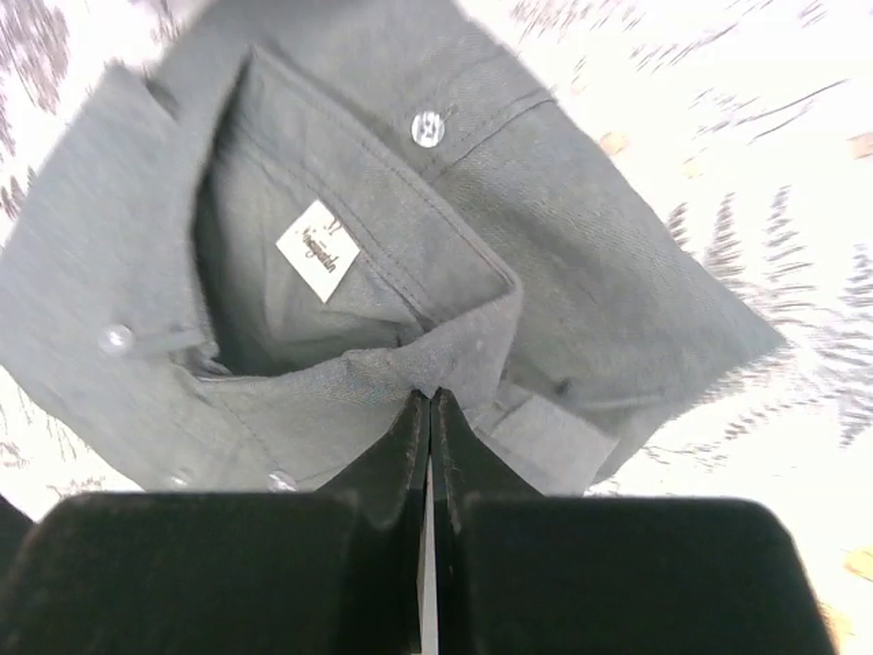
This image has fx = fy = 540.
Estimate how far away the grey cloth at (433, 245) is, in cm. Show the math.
Real size: about 27.0 cm
Opposite edges: (8, 242), (677, 247)
Apparent size = sqrt((677 - 8)^2 + (247 - 242)^2) = 669 px
Distance = focal length * real size / apparent size = 540 * 27.0 / 669 = 21.8 cm
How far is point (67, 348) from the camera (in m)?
0.230
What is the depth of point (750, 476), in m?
0.230
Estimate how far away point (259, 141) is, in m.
0.202
